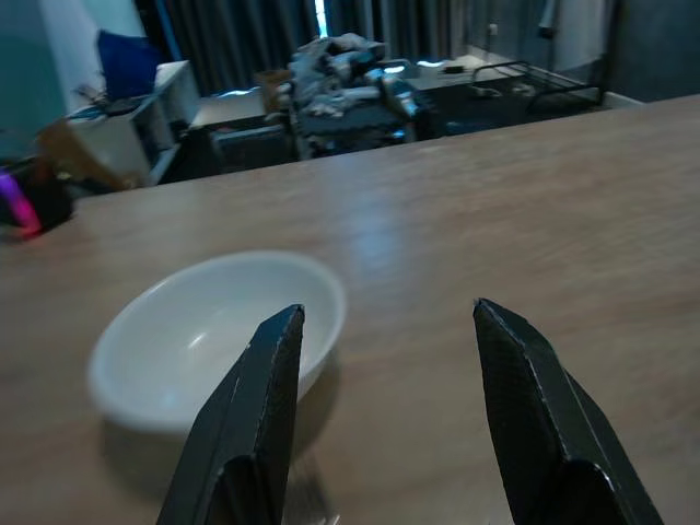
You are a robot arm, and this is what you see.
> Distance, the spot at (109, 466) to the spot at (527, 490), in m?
Approximately 0.241 m.
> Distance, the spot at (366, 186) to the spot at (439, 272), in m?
Approximately 0.207 m.
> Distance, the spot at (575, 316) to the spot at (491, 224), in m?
Approximately 0.145 m.
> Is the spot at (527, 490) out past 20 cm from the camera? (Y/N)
N.
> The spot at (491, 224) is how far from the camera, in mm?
Approximately 425 mm.
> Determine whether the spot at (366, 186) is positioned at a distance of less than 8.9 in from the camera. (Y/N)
N.
